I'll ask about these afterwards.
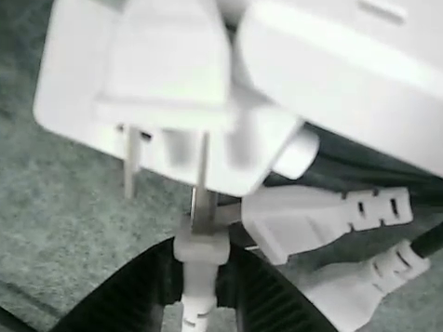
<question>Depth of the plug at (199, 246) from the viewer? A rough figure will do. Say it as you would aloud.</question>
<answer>one hundred fifteen millimetres</answer>
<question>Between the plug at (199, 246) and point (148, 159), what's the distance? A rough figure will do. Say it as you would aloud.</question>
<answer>thirty-six millimetres</answer>
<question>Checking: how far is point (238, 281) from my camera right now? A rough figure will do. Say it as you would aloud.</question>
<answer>one hundred thirteen millimetres</answer>
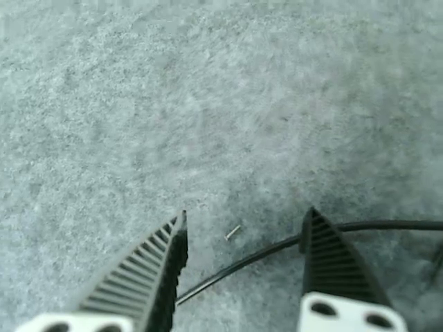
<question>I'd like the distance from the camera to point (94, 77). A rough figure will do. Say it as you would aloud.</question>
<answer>one hundred seventy-two millimetres</answer>
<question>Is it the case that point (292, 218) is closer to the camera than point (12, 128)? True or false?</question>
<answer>true</answer>
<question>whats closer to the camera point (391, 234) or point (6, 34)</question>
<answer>point (391, 234)</answer>
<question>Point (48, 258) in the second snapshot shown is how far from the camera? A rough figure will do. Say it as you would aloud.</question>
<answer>one hundred fifty-nine millimetres</answer>
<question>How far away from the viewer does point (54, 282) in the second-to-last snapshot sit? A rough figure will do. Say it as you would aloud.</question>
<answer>one hundred fifty-three millimetres</answer>
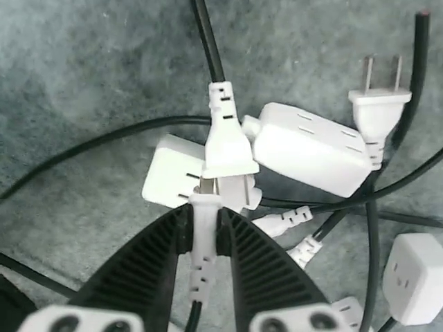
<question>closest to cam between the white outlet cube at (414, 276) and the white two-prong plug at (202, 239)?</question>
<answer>the white two-prong plug</answer>
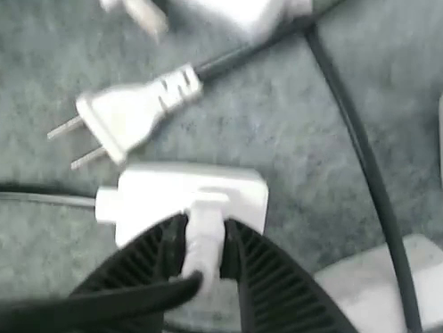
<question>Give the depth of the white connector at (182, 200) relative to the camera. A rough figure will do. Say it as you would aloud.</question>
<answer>one hundred thirty-nine millimetres</answer>
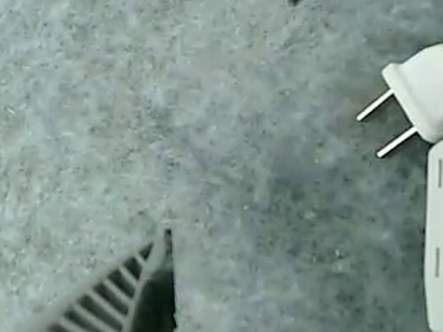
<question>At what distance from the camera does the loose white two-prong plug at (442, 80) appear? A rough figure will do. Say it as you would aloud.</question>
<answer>one hundred fifty-three millimetres</answer>
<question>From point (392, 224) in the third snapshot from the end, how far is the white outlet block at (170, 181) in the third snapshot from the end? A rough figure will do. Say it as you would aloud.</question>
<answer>one hundred twenty-eight millimetres</answer>
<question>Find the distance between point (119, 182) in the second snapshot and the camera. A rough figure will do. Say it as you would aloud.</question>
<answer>one hundred fifty-eight millimetres</answer>
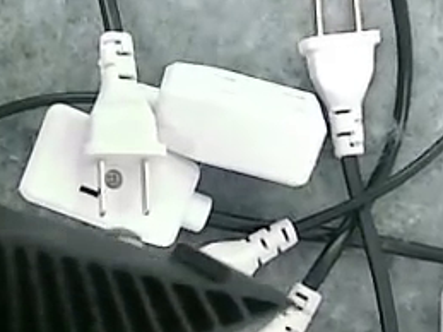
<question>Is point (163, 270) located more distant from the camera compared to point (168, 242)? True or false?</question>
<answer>false</answer>
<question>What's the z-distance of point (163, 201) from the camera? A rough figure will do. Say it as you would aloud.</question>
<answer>two hundred twenty-nine millimetres</answer>
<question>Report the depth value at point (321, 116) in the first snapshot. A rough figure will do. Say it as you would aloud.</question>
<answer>seventy-four millimetres</answer>
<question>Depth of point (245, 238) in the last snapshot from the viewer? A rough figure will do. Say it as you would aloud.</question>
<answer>two hundred fifty millimetres</answer>
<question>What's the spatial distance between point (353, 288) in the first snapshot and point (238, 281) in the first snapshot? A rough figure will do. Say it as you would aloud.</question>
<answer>thirty-three millimetres</answer>
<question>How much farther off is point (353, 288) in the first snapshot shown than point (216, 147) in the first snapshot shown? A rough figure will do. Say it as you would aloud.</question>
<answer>thirty millimetres</answer>
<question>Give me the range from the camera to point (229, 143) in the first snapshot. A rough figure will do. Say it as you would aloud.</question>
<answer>eighty-six millimetres</answer>
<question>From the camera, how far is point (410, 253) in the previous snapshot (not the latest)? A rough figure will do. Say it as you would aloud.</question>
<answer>one hundred sixty-one millimetres</answer>
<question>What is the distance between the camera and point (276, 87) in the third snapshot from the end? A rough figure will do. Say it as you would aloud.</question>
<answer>one hundred forty-four millimetres</answer>
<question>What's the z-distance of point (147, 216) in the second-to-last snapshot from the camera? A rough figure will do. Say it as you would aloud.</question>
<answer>one hundred eighty-six millimetres</answer>
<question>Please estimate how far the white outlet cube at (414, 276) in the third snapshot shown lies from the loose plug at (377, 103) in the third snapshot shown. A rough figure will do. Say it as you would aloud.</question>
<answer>ninety-five millimetres</answer>
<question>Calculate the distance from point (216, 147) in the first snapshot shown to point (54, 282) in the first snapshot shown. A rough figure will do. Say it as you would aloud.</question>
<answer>one hundred millimetres</answer>
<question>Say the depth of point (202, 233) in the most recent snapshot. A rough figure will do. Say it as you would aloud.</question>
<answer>two hundred forty-eight millimetres</answer>
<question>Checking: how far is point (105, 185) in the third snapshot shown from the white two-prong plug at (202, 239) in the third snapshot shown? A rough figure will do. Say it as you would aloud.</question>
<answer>seventy-four millimetres</answer>
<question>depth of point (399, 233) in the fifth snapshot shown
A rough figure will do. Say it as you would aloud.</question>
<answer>one hundred sixty-three millimetres</answer>
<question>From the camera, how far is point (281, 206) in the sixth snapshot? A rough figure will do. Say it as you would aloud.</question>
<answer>two hundred fifty-four millimetres</answer>
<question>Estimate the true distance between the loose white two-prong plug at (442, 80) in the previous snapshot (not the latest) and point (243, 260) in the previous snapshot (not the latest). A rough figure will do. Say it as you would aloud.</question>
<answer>seventy millimetres</answer>
